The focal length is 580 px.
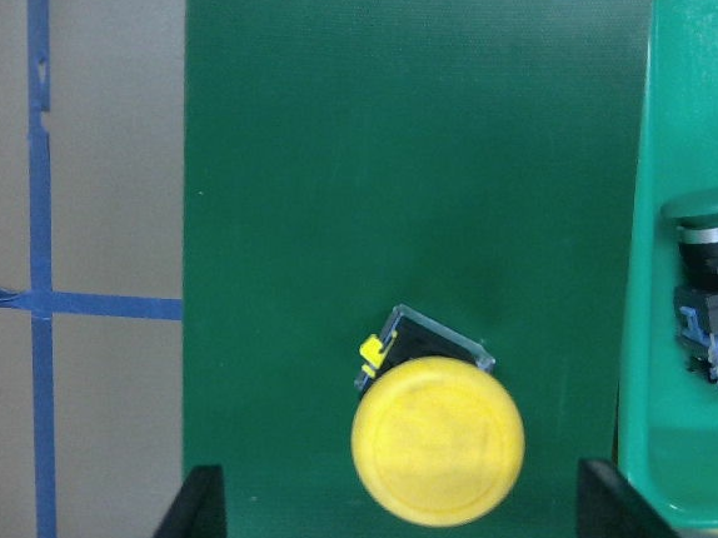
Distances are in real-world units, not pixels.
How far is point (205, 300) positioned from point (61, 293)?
0.114 meters

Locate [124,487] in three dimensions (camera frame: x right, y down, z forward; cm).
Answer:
(-11.5, 10.7, 28.4)

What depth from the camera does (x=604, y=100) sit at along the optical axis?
188mm

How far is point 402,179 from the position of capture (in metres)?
0.194

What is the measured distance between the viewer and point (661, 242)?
10.07 inches

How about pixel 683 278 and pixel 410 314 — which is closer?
pixel 410 314

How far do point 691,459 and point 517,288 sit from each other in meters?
0.140

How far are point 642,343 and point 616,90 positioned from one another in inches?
4.19

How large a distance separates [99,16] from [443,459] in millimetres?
237

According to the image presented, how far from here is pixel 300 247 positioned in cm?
19.7

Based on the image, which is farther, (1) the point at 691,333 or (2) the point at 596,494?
(1) the point at 691,333

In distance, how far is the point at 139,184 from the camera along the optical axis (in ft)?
0.871

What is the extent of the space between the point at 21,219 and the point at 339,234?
16.8 centimetres

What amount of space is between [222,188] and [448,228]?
3.03 inches

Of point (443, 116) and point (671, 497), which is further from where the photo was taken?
point (671, 497)

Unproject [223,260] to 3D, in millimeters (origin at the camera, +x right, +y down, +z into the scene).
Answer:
(-46, -3, 198)

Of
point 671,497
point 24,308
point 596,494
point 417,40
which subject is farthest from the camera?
point 24,308

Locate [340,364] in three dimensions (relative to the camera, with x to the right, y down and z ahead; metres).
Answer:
(-0.006, 0.033, 0.202)

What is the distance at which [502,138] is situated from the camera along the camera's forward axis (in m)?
0.191

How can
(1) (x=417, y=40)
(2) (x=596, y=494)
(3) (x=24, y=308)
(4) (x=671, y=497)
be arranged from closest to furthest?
1. (2) (x=596, y=494)
2. (1) (x=417, y=40)
3. (4) (x=671, y=497)
4. (3) (x=24, y=308)

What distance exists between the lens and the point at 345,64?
0.189 meters

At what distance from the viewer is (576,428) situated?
201 millimetres

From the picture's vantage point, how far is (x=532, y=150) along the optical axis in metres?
0.191
